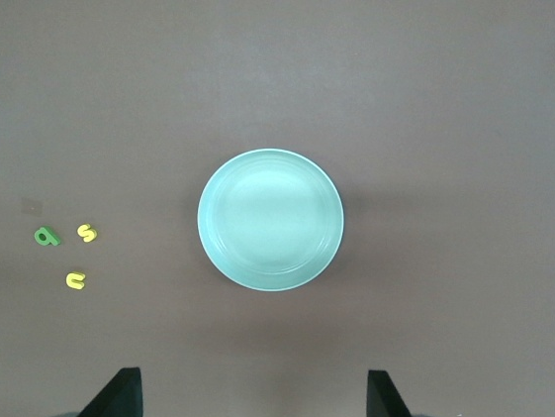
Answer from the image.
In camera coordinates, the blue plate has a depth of 21.1 inches.
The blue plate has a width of 7.8 inches.
